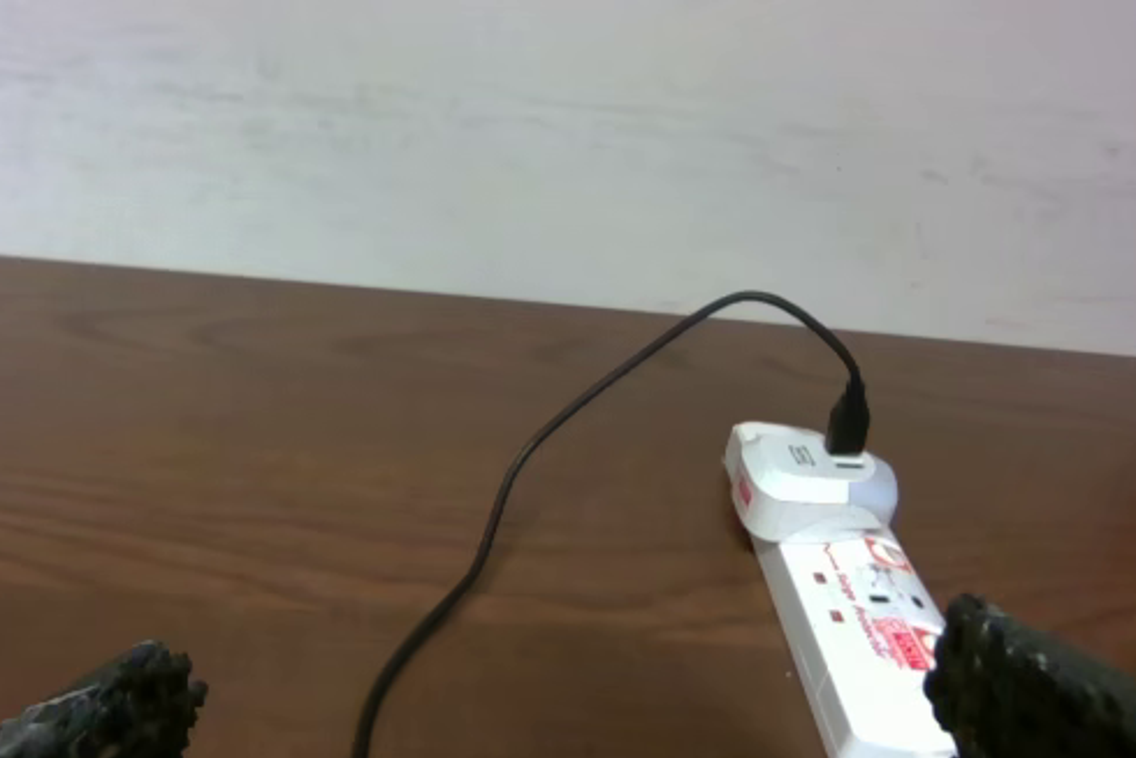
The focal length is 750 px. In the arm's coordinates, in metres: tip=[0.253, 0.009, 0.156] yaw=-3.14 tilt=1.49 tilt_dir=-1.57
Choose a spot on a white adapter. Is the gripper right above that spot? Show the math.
White adapter: pixel (814, 499)
Where the gripper would land: below the picture
Error right in the picture ≈ 0.133 m
Error up in the picture ≈ 0.208 m
Picture right, in the arm's axes = (cos(yaw), sin(yaw)) = (cos(-3.14), sin(-3.14)) = (-1.000, -0.002)
Picture up, in the arm's axes = (-sin(yaw), cos(yaw)) = (0.002, -1.000)
Move = error right × picture right + error up × picture up = 0.133 × (-1.000, -0.002) + 0.208 × (0.002, -1.000) = (-0.133, -0.208) m
Target = tip + move = (0.253, 0.009) + (-0.133, -0.208) = (0.120, -0.199) m
Length of the move = √((-0.133)² + (-0.208)²) = 0.247 m
Lined up (within 0.02 m)? 0.247 ≥ 0.02, so no
